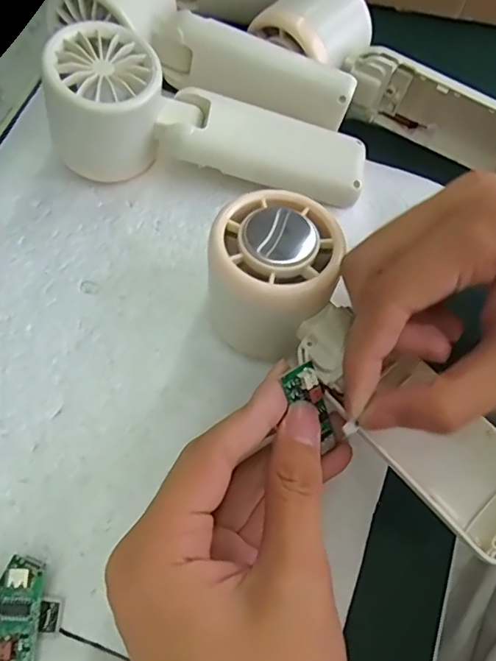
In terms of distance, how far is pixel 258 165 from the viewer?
27.1 centimetres

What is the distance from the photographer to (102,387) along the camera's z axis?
0.789 feet

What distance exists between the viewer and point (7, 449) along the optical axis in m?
0.227

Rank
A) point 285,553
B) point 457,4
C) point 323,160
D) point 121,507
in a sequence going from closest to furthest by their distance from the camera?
point 285,553, point 121,507, point 323,160, point 457,4

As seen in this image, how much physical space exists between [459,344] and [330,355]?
50 mm

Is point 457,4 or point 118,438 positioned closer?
point 118,438

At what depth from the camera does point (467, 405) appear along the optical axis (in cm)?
17.8

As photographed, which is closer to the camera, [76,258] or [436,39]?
[76,258]

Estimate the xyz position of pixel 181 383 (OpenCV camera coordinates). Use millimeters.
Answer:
(-31, 25, 244)

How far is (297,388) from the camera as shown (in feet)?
0.651

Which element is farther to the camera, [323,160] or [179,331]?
[323,160]

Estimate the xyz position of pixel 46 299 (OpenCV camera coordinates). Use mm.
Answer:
(-98, -15, 255)

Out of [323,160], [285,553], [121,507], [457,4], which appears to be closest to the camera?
[285,553]

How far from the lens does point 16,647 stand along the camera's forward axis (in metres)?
0.191

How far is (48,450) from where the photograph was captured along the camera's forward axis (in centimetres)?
22.9

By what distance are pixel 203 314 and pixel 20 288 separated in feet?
0.298

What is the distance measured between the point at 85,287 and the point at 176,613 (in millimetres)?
161

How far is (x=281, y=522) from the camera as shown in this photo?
0.555ft

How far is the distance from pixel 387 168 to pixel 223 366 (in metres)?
0.154

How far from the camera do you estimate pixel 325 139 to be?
284 mm

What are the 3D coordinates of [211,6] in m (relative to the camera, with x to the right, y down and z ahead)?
(-0.023, -0.202, 0.325)

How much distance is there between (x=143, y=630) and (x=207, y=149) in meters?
0.211

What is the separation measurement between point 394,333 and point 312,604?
0.295 ft
